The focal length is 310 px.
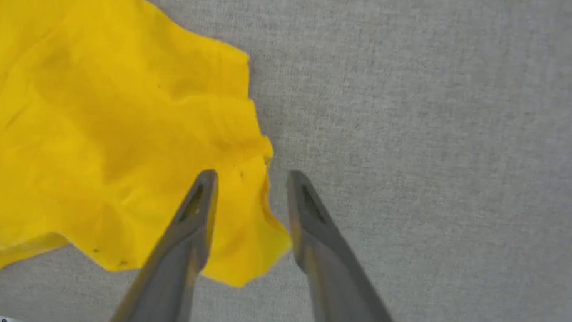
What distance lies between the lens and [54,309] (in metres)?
0.158

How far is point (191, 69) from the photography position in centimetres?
14.0

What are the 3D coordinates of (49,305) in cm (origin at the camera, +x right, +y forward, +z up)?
(-12.8, 15.7, -7.9)

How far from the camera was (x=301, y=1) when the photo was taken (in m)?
0.133

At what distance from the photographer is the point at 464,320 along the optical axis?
171mm

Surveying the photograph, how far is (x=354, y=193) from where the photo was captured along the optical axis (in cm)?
15.2

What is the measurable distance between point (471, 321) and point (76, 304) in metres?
0.208

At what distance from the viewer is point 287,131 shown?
0.143 m

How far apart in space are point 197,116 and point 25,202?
100 mm

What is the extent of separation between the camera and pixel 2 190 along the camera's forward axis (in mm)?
141

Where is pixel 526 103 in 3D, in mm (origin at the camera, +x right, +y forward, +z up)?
(112, 152, 27)

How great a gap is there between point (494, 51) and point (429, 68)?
0.104ft

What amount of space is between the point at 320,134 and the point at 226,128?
0.044m

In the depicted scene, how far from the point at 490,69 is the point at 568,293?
125 millimetres

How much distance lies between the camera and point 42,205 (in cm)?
14.4

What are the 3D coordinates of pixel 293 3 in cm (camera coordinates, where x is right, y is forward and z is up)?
(0.4, 13.3, 6.9)

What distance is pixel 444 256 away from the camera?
0.531 ft

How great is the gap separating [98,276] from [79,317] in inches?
1.18
